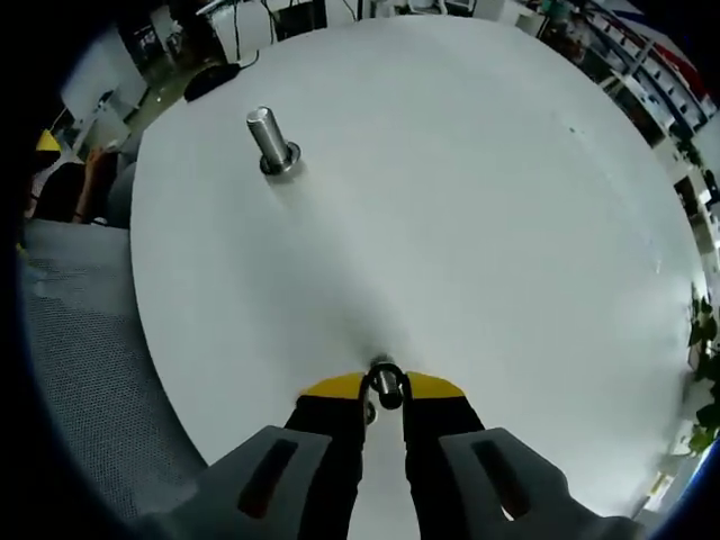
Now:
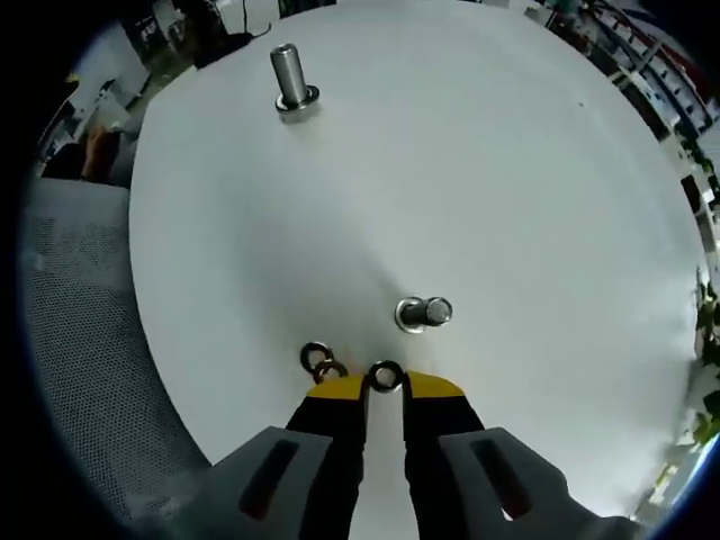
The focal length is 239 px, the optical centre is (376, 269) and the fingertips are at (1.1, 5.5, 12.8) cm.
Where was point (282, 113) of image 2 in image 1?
[266, 174]
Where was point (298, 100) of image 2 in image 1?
[281, 161]
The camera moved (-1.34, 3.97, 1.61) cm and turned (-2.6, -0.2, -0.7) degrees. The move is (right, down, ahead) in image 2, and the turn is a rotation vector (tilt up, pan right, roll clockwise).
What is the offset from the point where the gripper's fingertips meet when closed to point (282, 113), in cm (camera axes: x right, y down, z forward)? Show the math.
Same point in image 1: (266, 174)
Lens distortion: too large to triangulate
Depth by eye ≈ 14.3 cm
Right of the camera ≈ -7.2 cm
Down from the camera ≈ -12.0 cm
From the fingertips = (right, down, depth) - fingertips = (-7.2, -12.0, 14.3) - (1.1, 5.5, 12.8) = (-8.3, -17.5, 1.5) cm
Is that point where the fingertips would close? no
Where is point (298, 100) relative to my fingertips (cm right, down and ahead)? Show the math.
Same point in image 1: (281, 161)
Lens distortion: too large to triangulate
Depth by eye ≈ 13.8 cm
Right of the camera ≈ -5.8 cm
Down from the camera ≈ -12.6 cm
From the fingertips = (right, down, depth) - fingertips = (-5.8, -12.6, 13.8) - (1.1, 5.5, 12.8) = (-6.9, -18.1, 1.0) cm
Is that point where the fingertips would close? no
